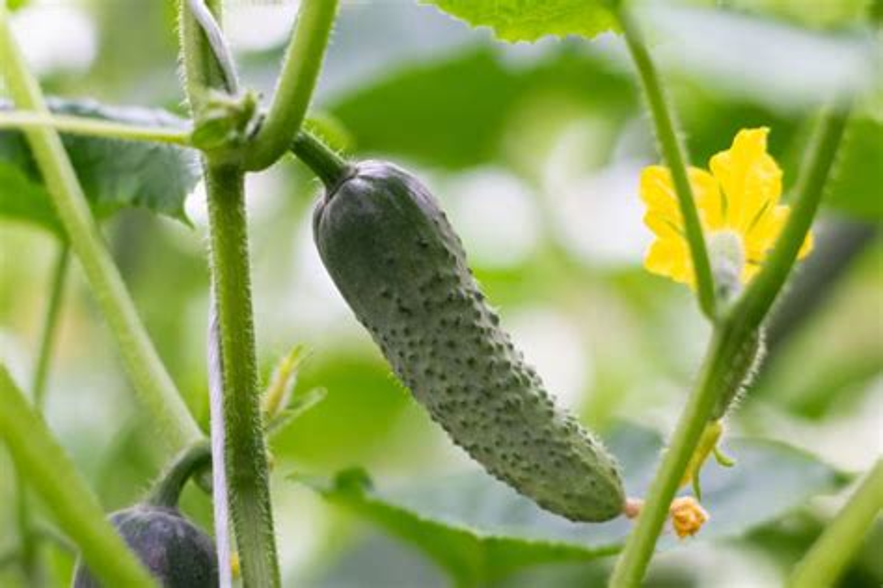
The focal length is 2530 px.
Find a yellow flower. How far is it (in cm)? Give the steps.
Pixel: (719, 211)
Edges: (645, 259), (781, 172)
Size in pixels = √((781 - 645)² + (259 - 172)²) = 161 px
True size ≈ 4.0 cm
Distance = focal length · true size / size in pixels = 2530 · 4.0 / 161 = 62.9 cm
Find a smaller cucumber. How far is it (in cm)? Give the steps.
Pixel: (455, 339)
Edges: (310, 153), (589, 518)
Size in pixels = √((589 - 310)² + (518 - 153)²) = 459 px
True size ≈ 10.9 cm
Distance = focal length · true size / size in pixels = 2530 · 10.9 / 459 = 60.1 cm
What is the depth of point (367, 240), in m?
0.601
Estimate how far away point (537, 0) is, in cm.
59.9
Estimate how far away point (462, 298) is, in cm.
60.4
